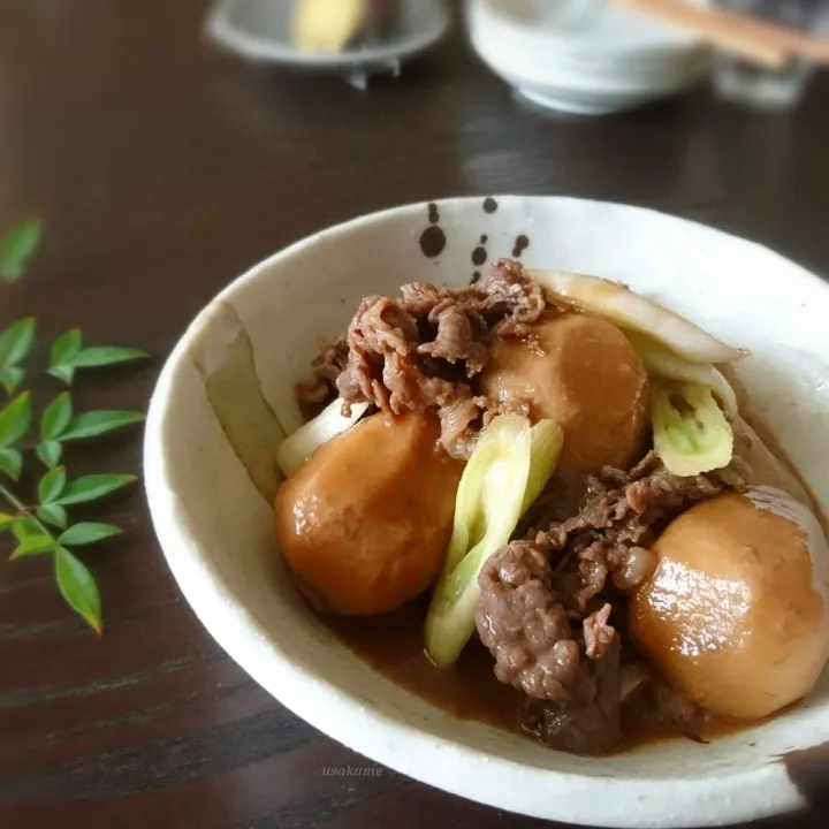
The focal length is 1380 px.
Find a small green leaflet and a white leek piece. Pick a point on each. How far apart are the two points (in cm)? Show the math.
Small green leaflet: pixel (76, 426), depth ≈ 35.8 cm
White leek piece: pixel (634, 316), depth ≈ 31.5 cm
Gap across the image ≈ 14.1 cm
Depth gap = 35.8 - 31.5 = 4.3 cm
Distance = √(gap across the image² + depth gap²) = √(14.1² + 4.3²) = 14.7 cm
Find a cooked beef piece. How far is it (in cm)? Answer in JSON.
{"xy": [428, 351], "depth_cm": 30.6}
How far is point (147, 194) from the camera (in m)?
0.478
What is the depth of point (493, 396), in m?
0.308
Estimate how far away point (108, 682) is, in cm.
30.5
